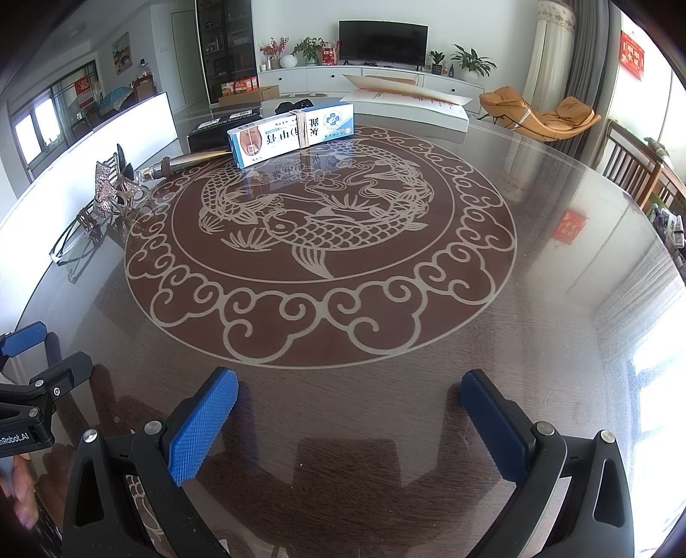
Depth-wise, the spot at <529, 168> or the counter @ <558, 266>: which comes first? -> The closer one is the counter @ <558, 266>.
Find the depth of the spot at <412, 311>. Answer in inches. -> 5.4 in or so.
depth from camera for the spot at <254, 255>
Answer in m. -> It's 0.161 m away.
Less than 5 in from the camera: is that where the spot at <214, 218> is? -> no
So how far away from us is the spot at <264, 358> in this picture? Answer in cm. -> About 12.1 cm.
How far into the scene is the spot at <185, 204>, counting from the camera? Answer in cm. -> 20.4 cm from the camera.
